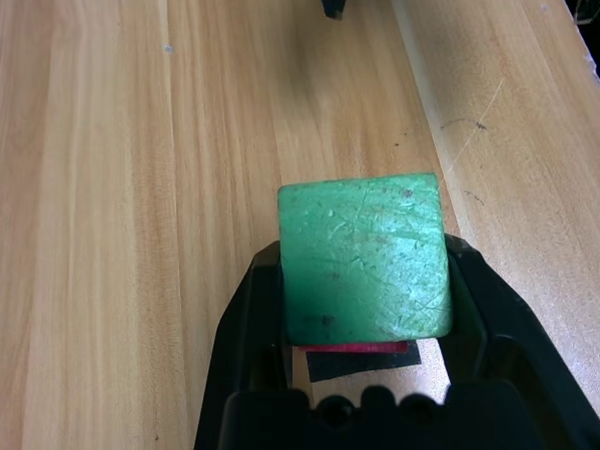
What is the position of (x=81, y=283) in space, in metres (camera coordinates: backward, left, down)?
(-0.199, 0.110, 0.029)

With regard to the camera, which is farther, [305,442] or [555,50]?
[555,50]

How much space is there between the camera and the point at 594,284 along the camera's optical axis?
0.171 meters

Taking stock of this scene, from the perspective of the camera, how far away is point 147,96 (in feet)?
0.757

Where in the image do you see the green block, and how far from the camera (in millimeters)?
(364, 257), 98 millimeters

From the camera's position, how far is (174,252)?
0.655 feet

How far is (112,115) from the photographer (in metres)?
0.229

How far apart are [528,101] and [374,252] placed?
16.1 cm

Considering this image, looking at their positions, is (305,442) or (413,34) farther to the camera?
(413,34)

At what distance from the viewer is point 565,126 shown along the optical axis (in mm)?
196

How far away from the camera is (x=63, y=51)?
9.70 inches

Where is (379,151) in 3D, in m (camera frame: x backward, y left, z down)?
(-0.205, -0.041, -0.038)

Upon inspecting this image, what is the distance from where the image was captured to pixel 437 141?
203mm

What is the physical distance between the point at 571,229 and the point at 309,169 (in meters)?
0.127

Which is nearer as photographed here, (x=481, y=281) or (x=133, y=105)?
(x=481, y=281)

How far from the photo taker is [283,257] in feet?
0.331

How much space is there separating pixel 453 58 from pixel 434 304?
17.2 cm
